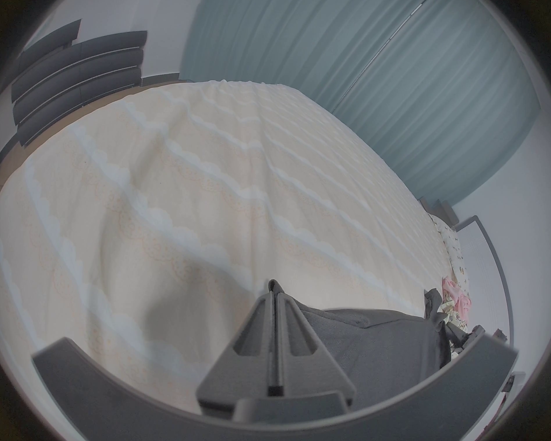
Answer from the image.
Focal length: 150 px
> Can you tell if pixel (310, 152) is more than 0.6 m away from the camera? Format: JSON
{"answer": false}
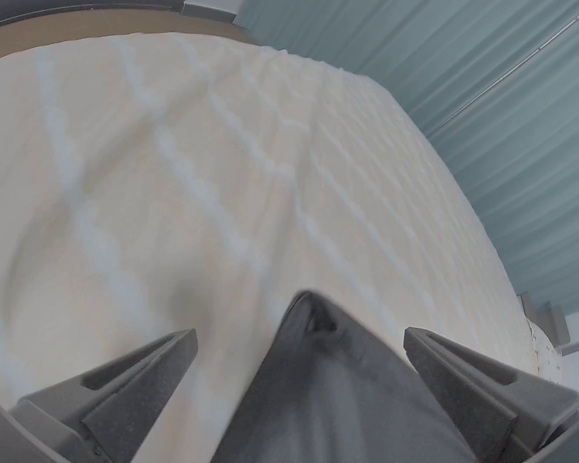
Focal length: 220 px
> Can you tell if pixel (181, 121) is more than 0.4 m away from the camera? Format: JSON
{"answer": false}
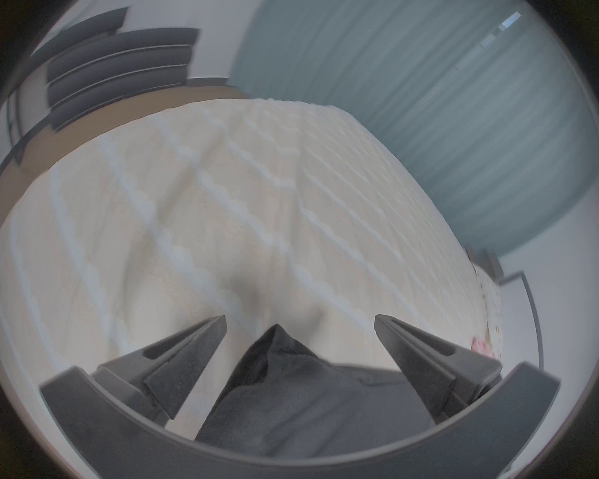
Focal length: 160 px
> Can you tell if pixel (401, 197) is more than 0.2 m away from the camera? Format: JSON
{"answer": true}
